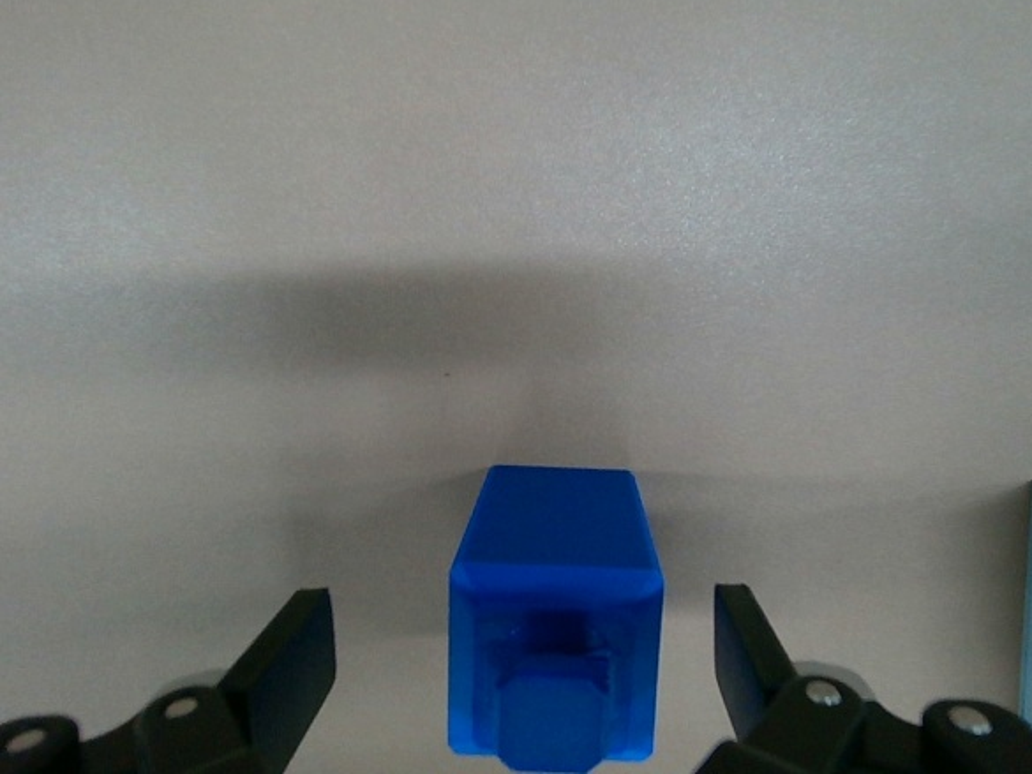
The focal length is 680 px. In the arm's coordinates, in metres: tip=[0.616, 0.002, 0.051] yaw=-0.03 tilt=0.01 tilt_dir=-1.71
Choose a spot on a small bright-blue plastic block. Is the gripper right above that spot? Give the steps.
Small bright-blue plastic block: at (554, 572)
Where the gripper would land: (529, 585)
Gap right in the image ≈ 0.006 m
Gap up in the image ≈ 0.006 m
Image right, in the arm's axes = (cos(yaw), sin(yaw)) = (cos(-0.03), sin(-0.03)) = (1.000, -0.030)
Image up, in the arm's axes = (-sin(yaw), cos(yaw)) = (0.030, 1.000)
Move = gap right · image right + gap up · image up = 0.006 · (1.000, -0.030) + 0.006 · (0.030, 1.000) = (0.006, 0.006) m
Target = tip + move = (0.616, 0.002) + (0.006, 0.006) = (0.622, 0.008) m
Length of the move = √(0.006² + 0.006²) = 0.008 m
Lined up (within 0.02 m)? 0.008 < 0.02, so yes
